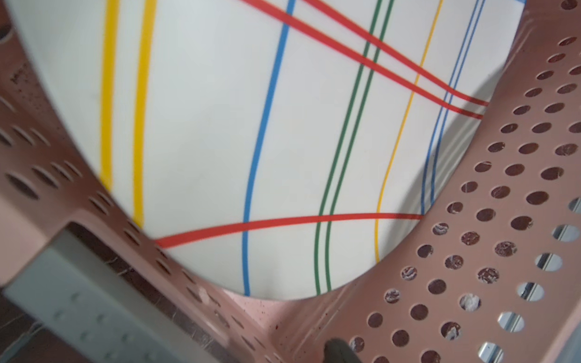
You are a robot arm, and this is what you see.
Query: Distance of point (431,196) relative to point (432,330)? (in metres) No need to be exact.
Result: 0.07 m
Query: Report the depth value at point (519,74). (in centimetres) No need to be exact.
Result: 21 cm
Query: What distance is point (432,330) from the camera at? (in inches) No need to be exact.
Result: 6 in
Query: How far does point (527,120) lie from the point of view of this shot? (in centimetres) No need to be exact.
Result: 20 cm
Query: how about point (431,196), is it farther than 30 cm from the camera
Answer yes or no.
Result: No
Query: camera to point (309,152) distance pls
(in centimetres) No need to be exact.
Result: 11 cm
